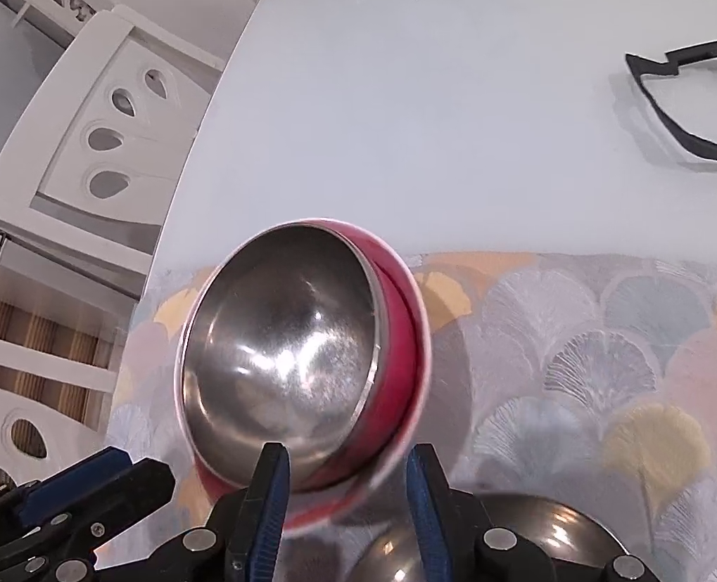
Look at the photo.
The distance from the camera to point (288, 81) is 39 centimeters.
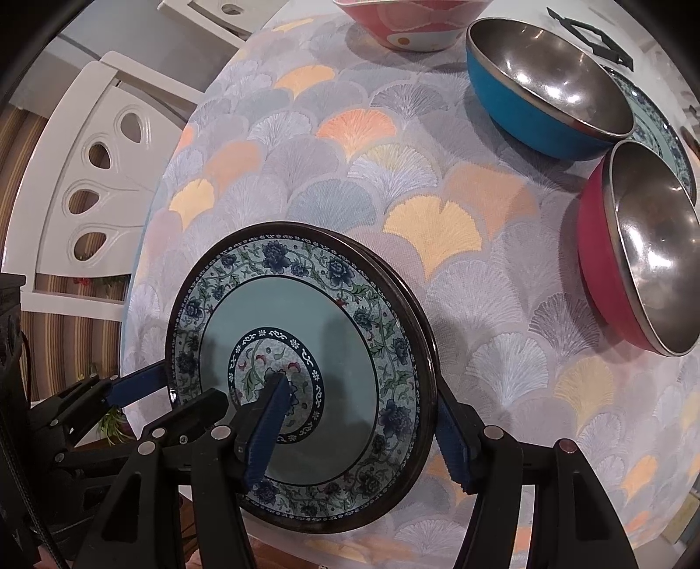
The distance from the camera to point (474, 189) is 14 centimeters.
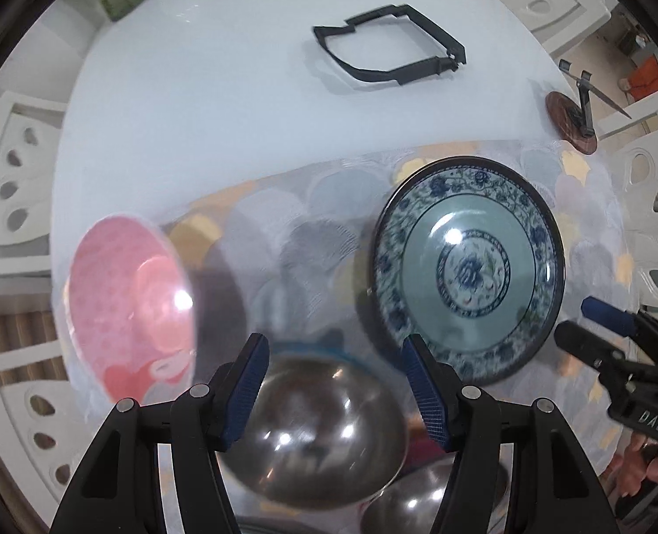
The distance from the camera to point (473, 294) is 18 centimeters.
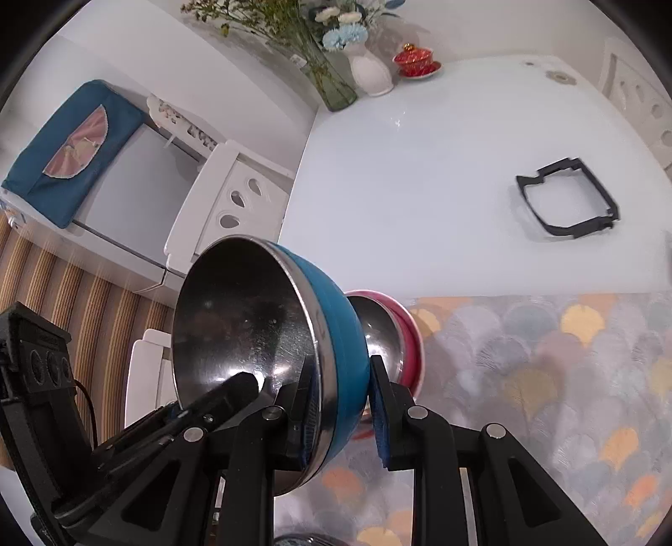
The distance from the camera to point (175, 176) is 74 centimeters.
